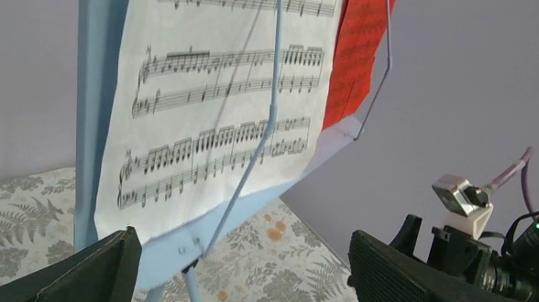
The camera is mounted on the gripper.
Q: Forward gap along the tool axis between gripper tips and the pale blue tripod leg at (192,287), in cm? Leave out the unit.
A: 13.7
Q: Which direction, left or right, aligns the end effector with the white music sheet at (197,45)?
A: left
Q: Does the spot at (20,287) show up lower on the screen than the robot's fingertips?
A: yes
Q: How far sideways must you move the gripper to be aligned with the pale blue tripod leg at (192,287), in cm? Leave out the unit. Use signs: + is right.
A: -6.7
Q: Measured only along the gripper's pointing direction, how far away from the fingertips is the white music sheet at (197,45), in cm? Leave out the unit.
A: 9.6
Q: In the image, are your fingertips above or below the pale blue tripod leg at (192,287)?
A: above
